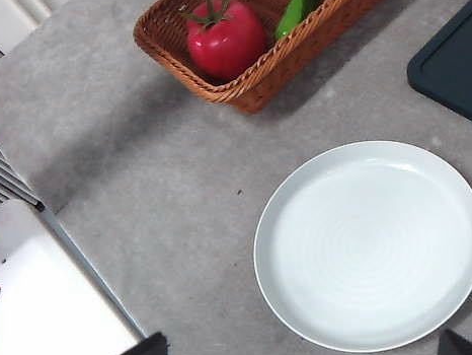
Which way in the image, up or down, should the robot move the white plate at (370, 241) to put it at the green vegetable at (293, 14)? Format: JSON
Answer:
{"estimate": "up"}
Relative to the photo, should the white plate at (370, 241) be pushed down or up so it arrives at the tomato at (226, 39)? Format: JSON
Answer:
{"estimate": "up"}
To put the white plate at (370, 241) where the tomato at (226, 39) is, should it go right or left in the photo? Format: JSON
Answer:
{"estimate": "left"}
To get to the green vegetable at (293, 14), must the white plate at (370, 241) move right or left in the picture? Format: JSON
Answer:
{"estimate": "left"}
